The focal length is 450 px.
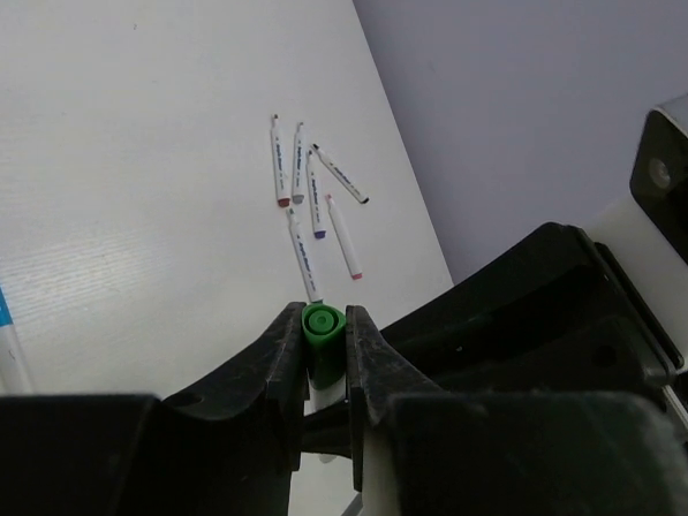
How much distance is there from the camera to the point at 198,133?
0.427 metres

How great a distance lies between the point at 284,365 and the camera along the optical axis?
92mm

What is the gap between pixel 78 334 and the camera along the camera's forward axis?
0.987 ft

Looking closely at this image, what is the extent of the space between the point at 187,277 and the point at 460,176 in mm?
548

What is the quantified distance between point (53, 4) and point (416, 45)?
1.864 feet

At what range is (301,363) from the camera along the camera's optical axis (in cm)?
11.7

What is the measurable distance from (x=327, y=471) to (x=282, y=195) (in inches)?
11.37

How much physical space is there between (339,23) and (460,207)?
36.2cm

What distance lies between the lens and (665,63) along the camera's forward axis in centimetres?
60.0

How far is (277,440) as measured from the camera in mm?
79

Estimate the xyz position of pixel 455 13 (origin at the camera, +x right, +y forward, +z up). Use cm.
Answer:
(17.9, 72.0, 39.2)

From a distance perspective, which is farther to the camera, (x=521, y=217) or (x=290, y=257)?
(x=521, y=217)

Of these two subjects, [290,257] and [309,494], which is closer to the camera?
[309,494]

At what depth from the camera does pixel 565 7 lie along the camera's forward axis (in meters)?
0.641

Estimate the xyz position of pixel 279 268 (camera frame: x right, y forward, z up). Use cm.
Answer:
(-6.7, 46.5, -1.1)

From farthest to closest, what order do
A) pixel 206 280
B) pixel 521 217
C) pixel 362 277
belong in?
pixel 521 217 → pixel 362 277 → pixel 206 280

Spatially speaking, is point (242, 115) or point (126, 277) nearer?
point (126, 277)

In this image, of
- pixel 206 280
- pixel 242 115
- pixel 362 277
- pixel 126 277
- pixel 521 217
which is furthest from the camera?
pixel 521 217

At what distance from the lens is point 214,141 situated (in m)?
0.440

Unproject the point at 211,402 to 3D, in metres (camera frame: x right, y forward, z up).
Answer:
(-0.021, 0.069, -0.022)

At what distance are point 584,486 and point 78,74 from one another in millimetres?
417

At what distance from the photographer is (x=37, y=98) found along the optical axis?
0.318 metres

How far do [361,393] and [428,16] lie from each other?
2.629 feet
